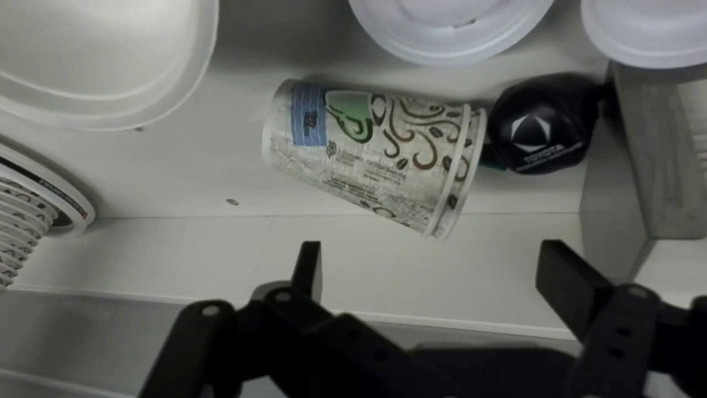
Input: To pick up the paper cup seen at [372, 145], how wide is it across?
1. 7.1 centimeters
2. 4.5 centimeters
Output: 1. 7.1 centimeters
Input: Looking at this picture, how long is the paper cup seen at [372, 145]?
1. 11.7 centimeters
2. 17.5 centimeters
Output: 1. 11.7 centimeters
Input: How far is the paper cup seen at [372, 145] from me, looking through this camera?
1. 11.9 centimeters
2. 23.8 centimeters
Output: 2. 23.8 centimeters
